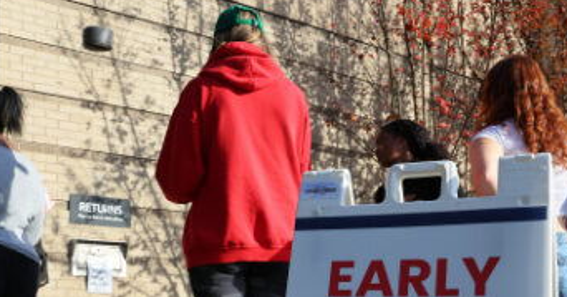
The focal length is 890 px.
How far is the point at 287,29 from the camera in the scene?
33.9 ft

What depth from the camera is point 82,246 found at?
8.14 m

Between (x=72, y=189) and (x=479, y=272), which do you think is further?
(x=72, y=189)

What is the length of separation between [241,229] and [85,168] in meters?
5.26

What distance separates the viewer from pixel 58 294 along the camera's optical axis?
7912 mm

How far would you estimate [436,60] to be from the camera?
1122 cm

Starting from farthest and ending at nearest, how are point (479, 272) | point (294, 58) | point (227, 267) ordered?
point (294, 58), point (227, 267), point (479, 272)

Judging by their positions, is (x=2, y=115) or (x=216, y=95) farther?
(x=2, y=115)

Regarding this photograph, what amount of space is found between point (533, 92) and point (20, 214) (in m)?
2.23

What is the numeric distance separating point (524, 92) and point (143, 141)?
596 cm

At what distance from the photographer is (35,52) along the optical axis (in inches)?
318

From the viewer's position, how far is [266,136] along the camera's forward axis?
355cm

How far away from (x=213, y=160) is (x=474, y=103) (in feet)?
25.8

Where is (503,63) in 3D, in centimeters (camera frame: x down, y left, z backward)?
(-32, -84, -345)

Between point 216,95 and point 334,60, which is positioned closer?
point 216,95

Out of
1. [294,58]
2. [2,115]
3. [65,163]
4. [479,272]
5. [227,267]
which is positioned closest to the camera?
[479,272]

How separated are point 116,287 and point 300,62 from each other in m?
3.56

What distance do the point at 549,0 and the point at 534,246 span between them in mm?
8601

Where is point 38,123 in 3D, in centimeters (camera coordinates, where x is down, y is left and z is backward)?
(-22, 220, -794)

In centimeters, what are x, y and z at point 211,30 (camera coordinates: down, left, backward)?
(-128, 78, -969)

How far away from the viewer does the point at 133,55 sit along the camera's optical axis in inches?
348

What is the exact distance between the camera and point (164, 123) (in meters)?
9.13

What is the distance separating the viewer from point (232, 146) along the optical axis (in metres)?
3.43
